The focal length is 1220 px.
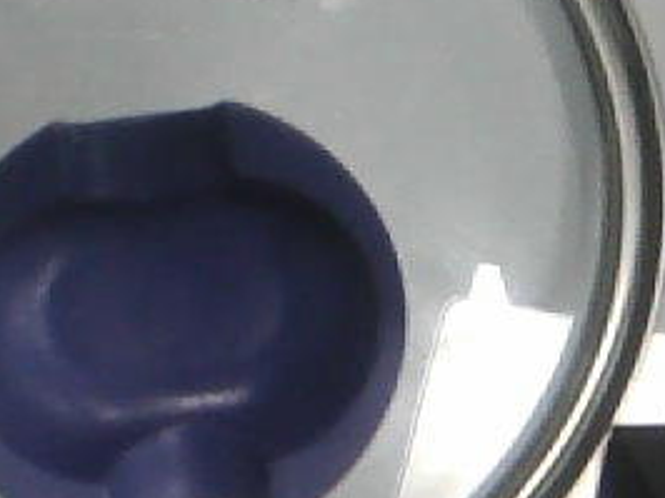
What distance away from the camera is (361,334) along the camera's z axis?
6.52 inches

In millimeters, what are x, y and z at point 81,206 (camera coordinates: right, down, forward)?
(-32, -5, 155)

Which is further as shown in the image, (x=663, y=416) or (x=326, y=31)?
(x=663, y=416)

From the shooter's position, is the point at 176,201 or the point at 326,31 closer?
the point at 176,201

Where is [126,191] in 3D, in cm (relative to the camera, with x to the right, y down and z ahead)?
(-2.6, -0.7, 15.4)

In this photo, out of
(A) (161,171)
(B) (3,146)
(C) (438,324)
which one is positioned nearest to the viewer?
(A) (161,171)

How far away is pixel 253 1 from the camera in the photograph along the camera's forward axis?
0.206 meters

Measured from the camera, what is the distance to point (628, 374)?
229 mm

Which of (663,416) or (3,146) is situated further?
(663,416)

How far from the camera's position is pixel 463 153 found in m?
0.219

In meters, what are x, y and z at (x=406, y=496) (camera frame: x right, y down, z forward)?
(0.013, 0.046, 0.231)

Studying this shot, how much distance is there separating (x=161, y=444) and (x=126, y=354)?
13 millimetres

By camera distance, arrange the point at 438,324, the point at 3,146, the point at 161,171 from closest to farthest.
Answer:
the point at 161,171 → the point at 3,146 → the point at 438,324

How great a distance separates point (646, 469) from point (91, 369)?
0.081m

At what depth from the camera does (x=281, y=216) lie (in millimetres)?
161

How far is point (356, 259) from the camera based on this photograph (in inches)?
6.44

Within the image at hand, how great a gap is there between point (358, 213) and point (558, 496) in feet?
0.307

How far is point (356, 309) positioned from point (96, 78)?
69 mm

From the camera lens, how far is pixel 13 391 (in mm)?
154

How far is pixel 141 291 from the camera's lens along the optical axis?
0.527 feet

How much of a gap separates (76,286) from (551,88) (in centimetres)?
9.9

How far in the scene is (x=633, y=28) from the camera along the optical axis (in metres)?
0.208

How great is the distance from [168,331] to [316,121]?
0.063 meters
